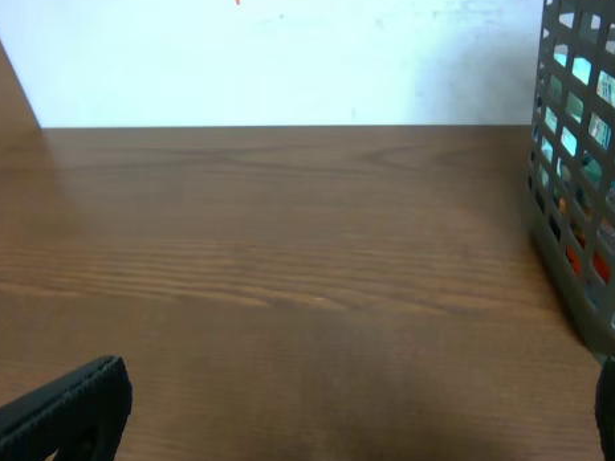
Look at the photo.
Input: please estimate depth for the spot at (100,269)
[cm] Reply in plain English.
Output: It's roughly 40.0 cm from the lens.
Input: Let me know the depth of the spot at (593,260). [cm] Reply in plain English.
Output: Depth: 25.9 cm.
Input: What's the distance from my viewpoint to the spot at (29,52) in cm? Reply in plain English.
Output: The depth is 63.1 cm.
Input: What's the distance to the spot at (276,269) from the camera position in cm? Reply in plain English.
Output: Close to 37.8 cm.
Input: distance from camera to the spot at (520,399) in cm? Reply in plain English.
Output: 25.9 cm or so.
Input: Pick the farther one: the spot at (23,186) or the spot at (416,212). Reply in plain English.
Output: The spot at (23,186).
